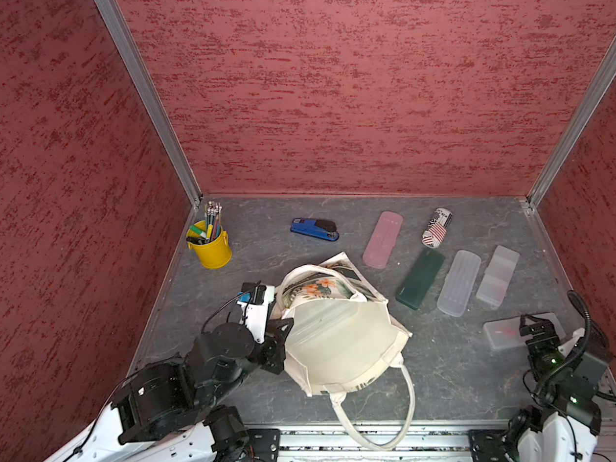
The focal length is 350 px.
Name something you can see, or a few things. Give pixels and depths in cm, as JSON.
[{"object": "green pencil case", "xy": [422, 277], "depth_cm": 103.3}, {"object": "yellow pen cup", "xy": [207, 236], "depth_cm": 98.6}]
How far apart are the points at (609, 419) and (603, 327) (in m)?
0.22
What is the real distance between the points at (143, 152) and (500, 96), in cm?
98.9
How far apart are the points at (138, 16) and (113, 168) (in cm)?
35.8
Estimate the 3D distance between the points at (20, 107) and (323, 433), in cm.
85.1
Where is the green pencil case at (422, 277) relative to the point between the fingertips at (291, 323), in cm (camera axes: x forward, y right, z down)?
36.7, 32.0, -3.9
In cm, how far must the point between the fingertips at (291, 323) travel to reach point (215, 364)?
22.7
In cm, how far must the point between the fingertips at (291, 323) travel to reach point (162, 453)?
29.1
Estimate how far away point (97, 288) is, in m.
0.78
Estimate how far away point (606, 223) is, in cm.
93.3
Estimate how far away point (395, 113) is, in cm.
100.9
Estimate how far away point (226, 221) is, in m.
1.17
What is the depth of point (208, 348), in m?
0.44
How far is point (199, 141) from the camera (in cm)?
109.6
